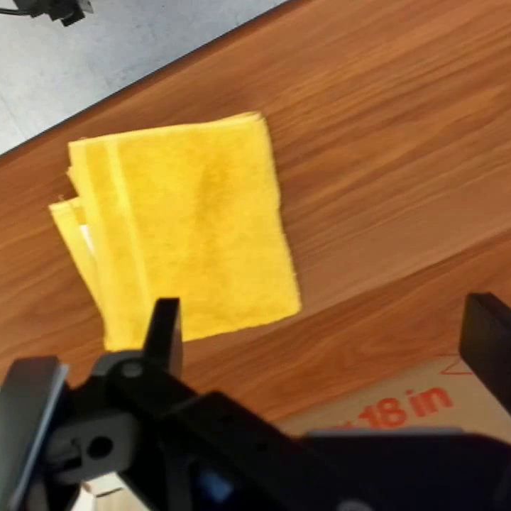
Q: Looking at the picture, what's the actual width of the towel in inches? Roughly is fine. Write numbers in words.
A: seven inches
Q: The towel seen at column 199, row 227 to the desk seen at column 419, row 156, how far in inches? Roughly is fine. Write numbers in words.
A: seven inches
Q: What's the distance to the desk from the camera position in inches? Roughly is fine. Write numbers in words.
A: seventeen inches
